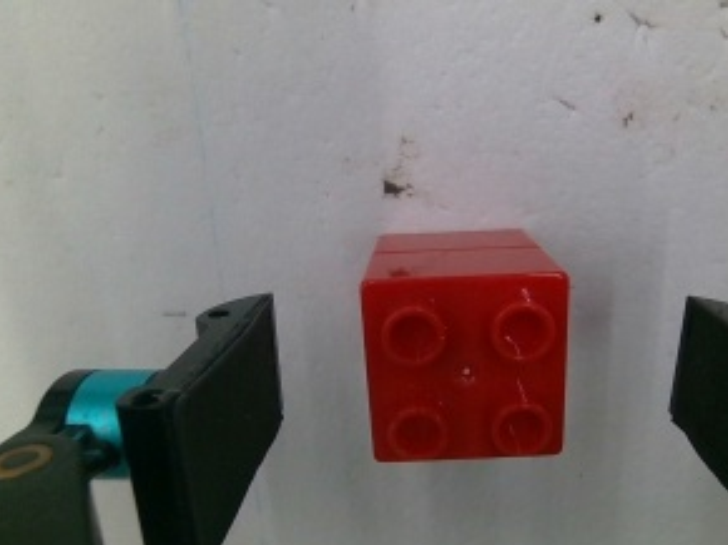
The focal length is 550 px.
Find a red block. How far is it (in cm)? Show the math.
Pixel: (465, 365)
Endpoints: (365, 346), (566, 346)
Apparent size = 566 - 365 = 201 px
Real size ≈ 3.0 cm
Distance = focal length × real size / apparent size = 550 × 3.0 / 201 = 8.2 cm
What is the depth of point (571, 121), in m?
0.112
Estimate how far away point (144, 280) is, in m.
0.119
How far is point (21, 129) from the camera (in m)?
0.109
